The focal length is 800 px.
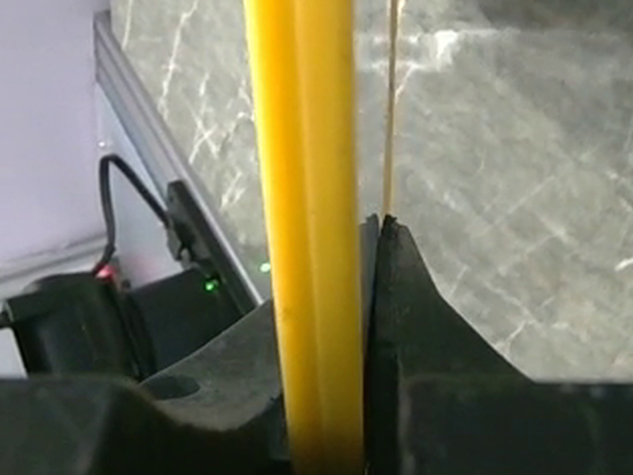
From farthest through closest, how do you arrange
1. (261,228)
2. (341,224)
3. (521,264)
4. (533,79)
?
1. (261,228)
2. (521,264)
3. (533,79)
4. (341,224)

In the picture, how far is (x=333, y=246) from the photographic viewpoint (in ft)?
0.22

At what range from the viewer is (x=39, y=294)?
0.51m

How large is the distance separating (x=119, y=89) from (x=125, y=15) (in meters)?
0.08

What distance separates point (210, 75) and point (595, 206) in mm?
316

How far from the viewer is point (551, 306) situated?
0.27m

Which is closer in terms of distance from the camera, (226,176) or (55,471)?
(55,471)

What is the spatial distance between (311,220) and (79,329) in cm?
46.2

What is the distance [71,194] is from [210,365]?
79.9 centimetres

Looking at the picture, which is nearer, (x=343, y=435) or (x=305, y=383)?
(x=343, y=435)

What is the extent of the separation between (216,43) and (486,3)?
25.2cm

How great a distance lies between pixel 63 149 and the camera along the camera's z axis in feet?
2.60

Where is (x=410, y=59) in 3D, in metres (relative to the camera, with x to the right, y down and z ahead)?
(0.036, -0.068, 0.296)

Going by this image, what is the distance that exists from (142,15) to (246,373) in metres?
0.55

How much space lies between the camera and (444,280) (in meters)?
0.33

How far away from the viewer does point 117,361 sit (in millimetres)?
504

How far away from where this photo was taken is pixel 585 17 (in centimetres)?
21.3

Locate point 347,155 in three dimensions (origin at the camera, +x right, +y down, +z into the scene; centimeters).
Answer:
(0.3, -0.7, 6.4)

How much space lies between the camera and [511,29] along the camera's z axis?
24.2 cm

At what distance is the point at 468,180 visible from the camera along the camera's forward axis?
0.945 feet

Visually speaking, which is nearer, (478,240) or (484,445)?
(484,445)

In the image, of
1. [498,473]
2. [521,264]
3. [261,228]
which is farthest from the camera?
[261,228]

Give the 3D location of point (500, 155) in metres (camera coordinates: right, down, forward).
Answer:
(0.063, -0.028, 0.266)
